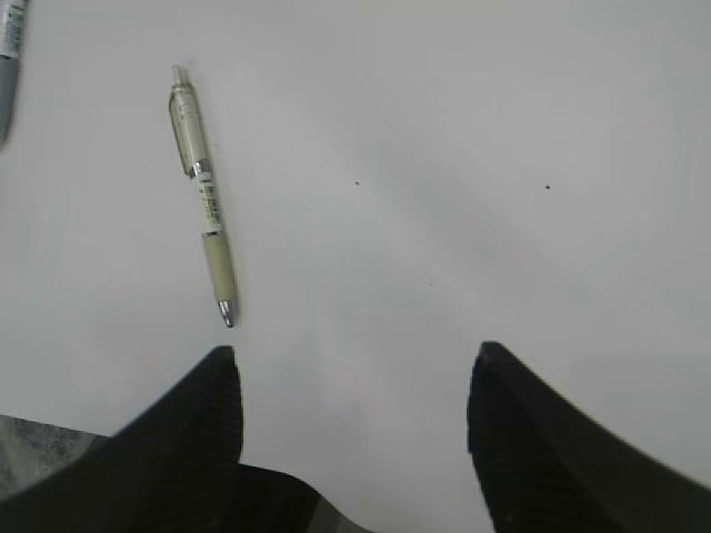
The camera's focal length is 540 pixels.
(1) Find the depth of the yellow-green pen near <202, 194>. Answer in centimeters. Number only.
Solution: 31
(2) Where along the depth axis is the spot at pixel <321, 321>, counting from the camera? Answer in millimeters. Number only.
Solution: 315
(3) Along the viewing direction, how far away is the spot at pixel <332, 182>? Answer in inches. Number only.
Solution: 12
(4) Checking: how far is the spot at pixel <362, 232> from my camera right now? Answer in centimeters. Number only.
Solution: 31
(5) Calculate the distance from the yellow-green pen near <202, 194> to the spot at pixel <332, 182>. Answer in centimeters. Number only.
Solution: 7
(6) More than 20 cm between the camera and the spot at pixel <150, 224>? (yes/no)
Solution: Yes.
